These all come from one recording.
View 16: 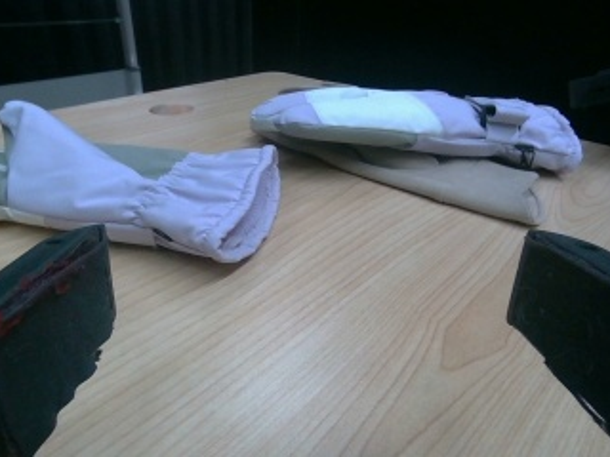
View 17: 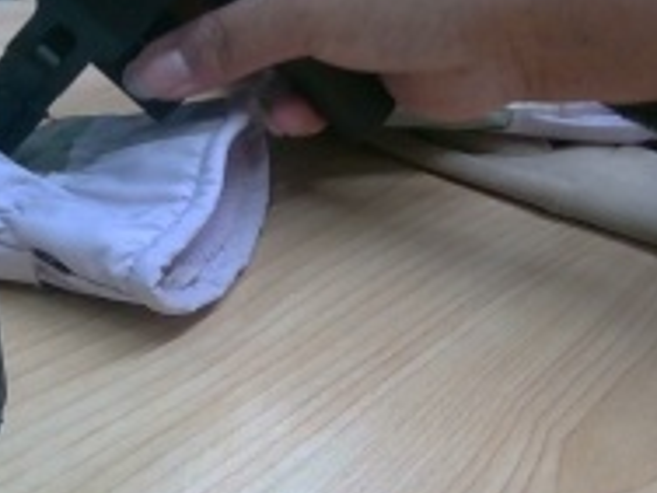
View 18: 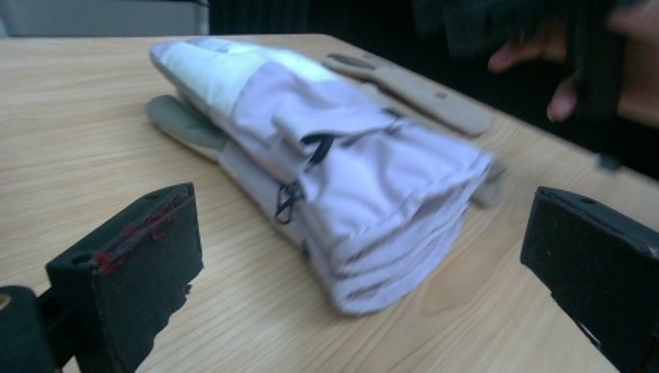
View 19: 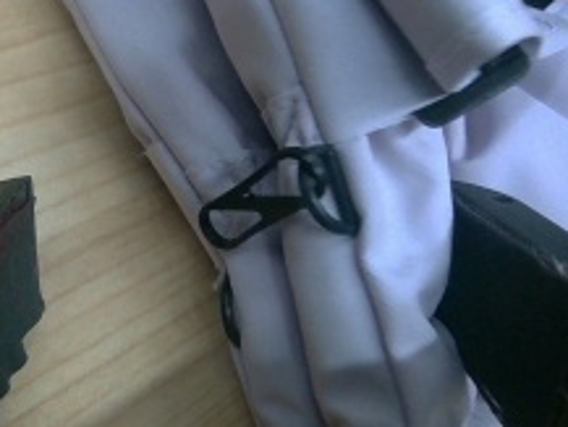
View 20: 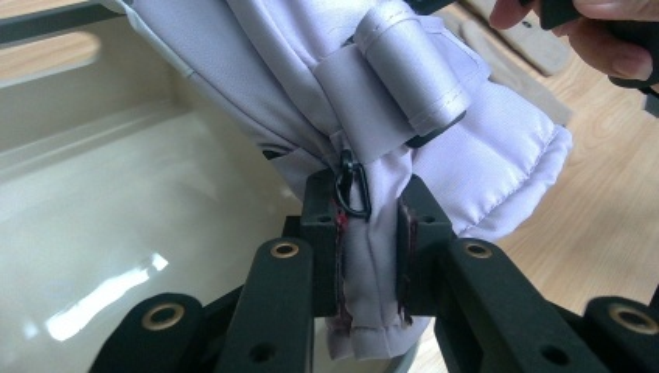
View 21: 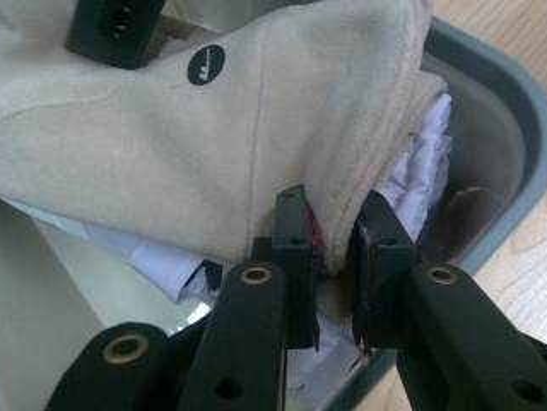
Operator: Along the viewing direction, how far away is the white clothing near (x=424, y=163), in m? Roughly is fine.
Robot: 0.10 metres
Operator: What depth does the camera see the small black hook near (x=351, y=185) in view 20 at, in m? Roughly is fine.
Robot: 0.09 metres
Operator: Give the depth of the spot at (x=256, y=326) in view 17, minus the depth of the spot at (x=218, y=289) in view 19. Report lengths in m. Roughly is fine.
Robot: 0.11 metres
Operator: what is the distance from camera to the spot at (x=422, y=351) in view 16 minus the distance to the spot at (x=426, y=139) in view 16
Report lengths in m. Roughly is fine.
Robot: -0.13 metres
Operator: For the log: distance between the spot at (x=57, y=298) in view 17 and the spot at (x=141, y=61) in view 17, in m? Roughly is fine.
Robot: 0.08 metres
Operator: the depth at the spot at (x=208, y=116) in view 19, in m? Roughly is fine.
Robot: 0.10 metres
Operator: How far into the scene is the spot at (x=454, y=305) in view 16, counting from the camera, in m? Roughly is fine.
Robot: 0.20 metres
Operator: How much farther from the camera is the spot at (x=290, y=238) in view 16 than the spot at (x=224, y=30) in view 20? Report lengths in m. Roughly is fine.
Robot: 0.15 metres
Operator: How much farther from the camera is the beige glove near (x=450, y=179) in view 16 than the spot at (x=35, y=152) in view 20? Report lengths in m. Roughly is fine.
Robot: 0.08 metres
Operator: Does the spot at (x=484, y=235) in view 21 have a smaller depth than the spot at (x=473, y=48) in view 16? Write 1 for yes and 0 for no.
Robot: 1
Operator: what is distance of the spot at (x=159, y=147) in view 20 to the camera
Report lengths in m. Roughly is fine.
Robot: 0.26 metres
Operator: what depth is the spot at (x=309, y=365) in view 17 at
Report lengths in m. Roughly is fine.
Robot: 0.21 metres
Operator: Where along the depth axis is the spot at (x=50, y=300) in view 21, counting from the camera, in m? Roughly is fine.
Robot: 0.19 metres
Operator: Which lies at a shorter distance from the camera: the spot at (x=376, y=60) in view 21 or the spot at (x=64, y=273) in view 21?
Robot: the spot at (x=376, y=60) in view 21
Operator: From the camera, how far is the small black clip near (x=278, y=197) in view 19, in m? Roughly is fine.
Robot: 0.09 metres
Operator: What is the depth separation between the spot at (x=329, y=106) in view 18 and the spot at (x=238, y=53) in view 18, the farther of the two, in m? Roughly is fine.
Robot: 0.03 metres
